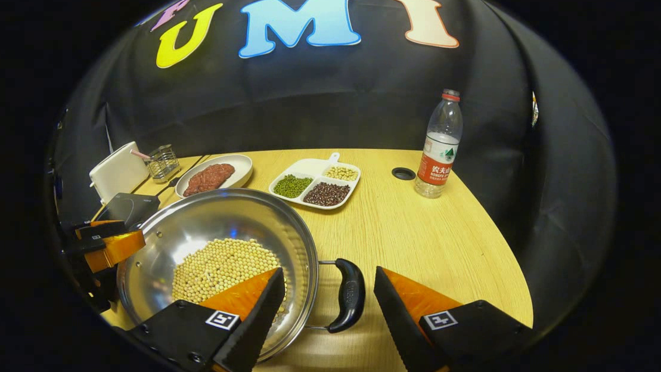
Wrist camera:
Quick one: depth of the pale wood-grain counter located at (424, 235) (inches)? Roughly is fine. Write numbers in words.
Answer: ten inches
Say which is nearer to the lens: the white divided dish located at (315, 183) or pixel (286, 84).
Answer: the white divided dish located at (315, 183)
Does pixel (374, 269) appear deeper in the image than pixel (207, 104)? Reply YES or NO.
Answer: NO
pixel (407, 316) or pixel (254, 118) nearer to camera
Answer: pixel (407, 316)
